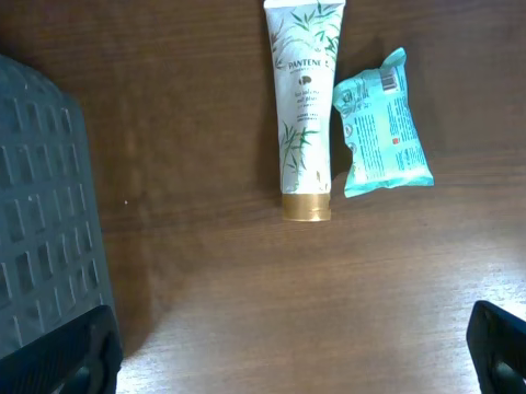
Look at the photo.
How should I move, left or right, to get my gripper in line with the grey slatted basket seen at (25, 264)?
left
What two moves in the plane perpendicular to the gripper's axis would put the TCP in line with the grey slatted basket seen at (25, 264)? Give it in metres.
0.186 to the left / 0.076 down
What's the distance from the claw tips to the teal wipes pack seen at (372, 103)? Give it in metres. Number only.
0.275
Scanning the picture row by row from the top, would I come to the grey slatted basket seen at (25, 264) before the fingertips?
yes
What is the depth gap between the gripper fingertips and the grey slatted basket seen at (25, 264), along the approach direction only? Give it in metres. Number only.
0.127
